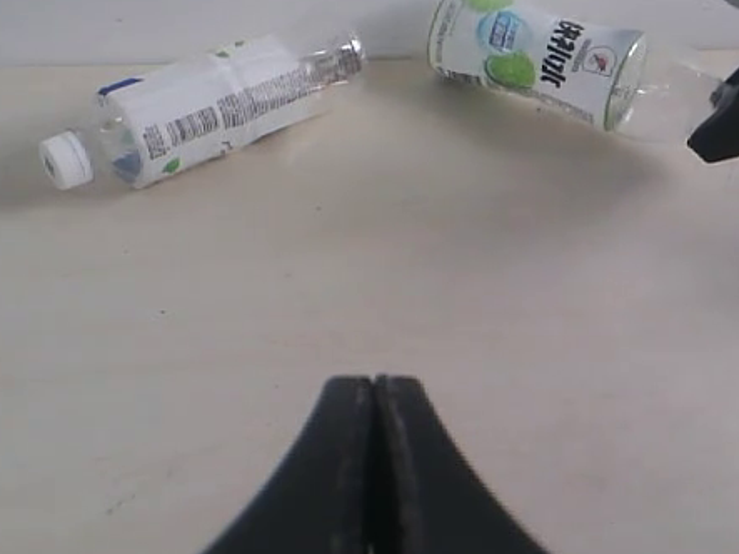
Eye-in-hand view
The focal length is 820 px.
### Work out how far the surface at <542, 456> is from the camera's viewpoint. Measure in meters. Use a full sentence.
From the viewpoint of this photo, the surface at <542, 456> is 0.388 metres away.

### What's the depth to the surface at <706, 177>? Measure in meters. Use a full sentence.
The distance from the camera to the surface at <706, 177> is 0.556 metres.

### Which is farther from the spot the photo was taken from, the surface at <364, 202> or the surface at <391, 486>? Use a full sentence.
Between the surface at <364, 202> and the surface at <391, 486>, the one lying at greater depth is the surface at <364, 202>.

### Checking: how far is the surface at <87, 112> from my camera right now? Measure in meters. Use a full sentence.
From the lens, the surface at <87, 112> is about 0.550 metres away.

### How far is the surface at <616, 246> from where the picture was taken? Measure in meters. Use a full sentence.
The depth of the surface at <616, 246> is 0.498 metres.

